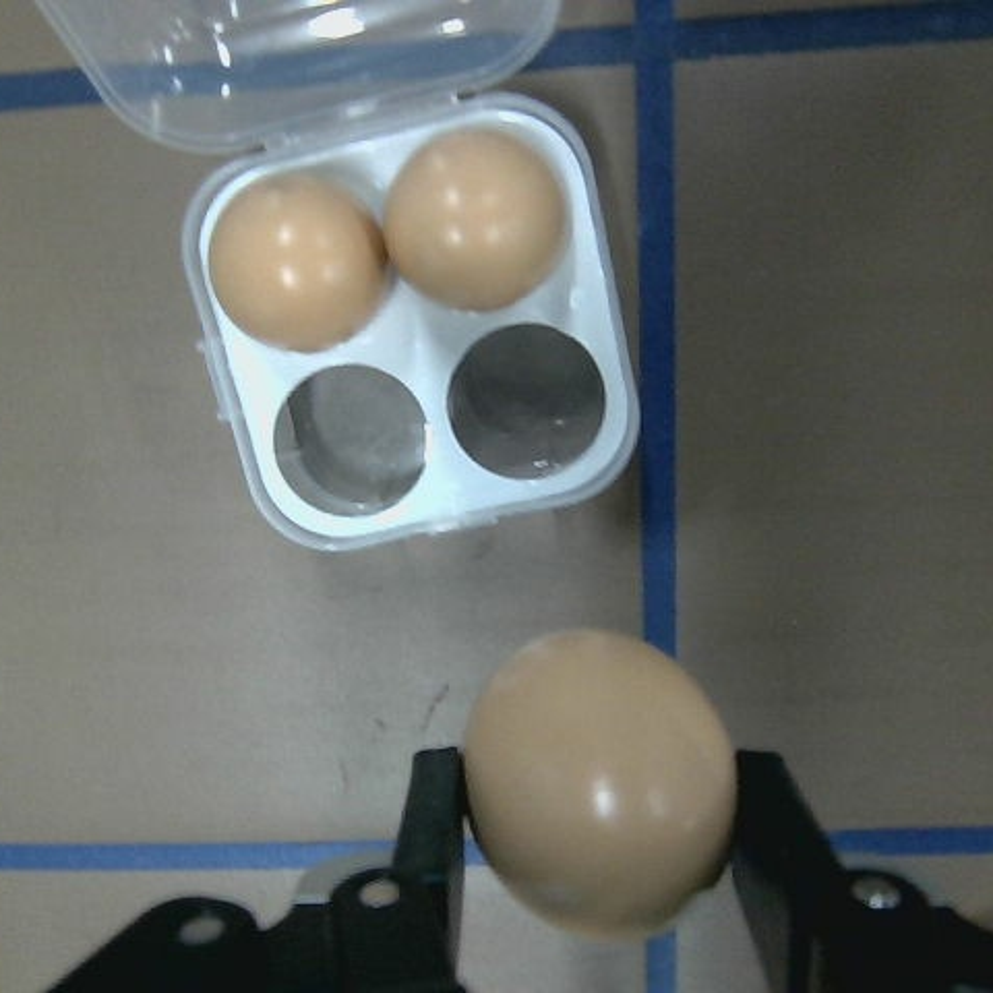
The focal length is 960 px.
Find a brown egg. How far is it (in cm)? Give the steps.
Position in the image: (603, 770)
Opposite edges: (599, 632), (599, 936)
Apparent span = 936 - 632 = 304 px
Real span: about 4.5 cm
Distance from the camera = focal length * real span / apparent span = 960 * 4.5 / 304 = 14.2 cm
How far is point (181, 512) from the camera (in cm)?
28.6
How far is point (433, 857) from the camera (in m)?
0.120
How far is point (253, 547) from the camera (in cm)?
28.7
